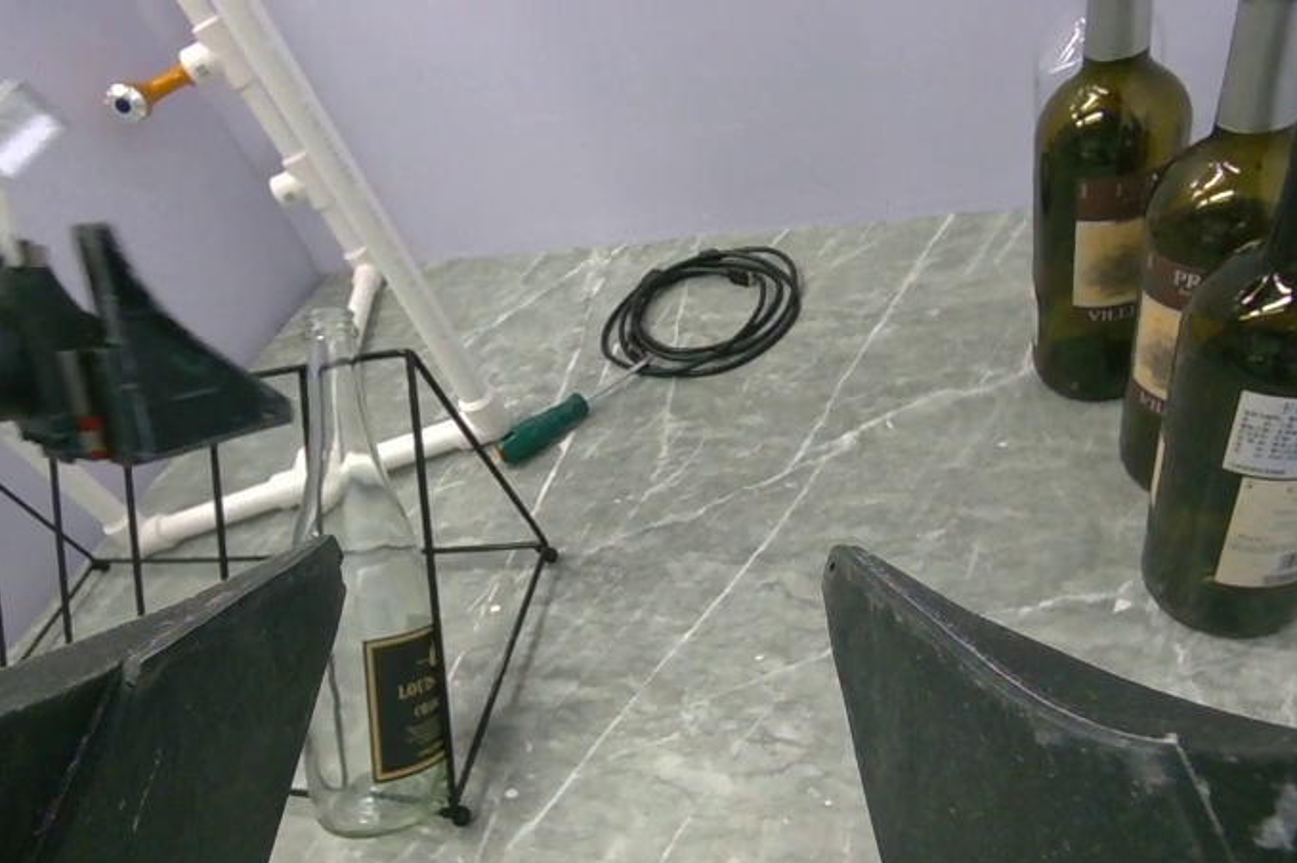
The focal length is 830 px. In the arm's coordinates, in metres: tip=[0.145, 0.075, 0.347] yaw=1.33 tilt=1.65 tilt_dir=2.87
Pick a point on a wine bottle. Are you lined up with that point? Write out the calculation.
Wine bottle: at (1290, 342)
Going straight down, the gripper lands: below the image
Error right in the image ≈ 0.213 m
Error up in the image ≈ 0.149 m
Image right, in the arm's axes = (cos(yaw), sin(yaw)) = (cos(1.33), sin(1.33)) = (0.238, 0.971)
Image up, in the arm's axes = (-sin(yaw), cos(yaw)) = (-0.971, 0.238)
Move = error right · image right + error up · image up = 0.213 · (0.238, 0.971) + 0.149 · (-0.971, 0.238) = (-0.094, 0.242) m
Target = tip + move = (0.145, 0.075) + (-0.094, 0.242) = (0.051, 0.317) m
Distance to move = √((-0.094)² + 0.242²) = 0.260 m
Lined up (within 0.02 m)? 0.260 ≥ 0.02, so no
